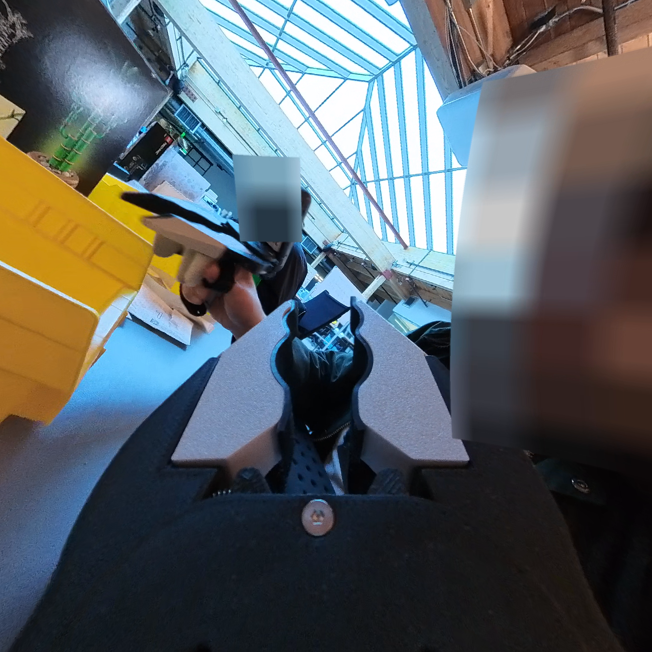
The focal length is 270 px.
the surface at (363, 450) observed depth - 0.073 meters.
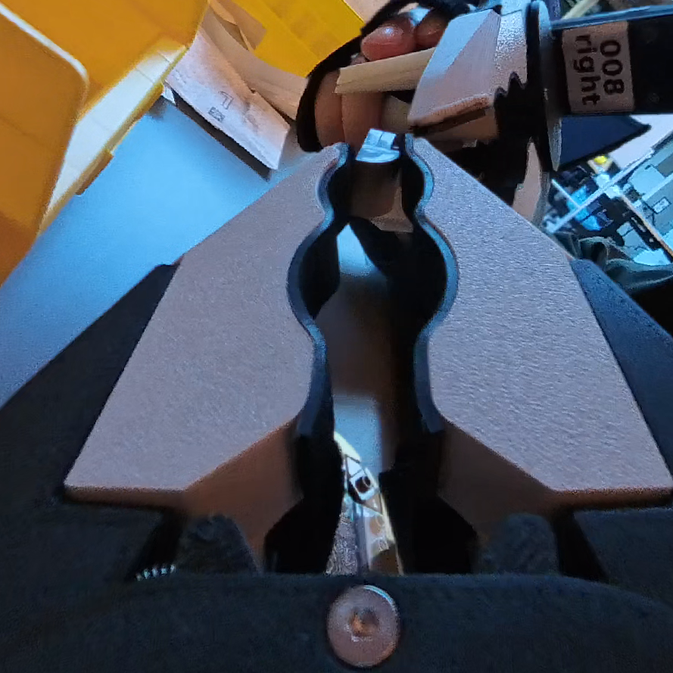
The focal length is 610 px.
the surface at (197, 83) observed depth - 0.397 meters.
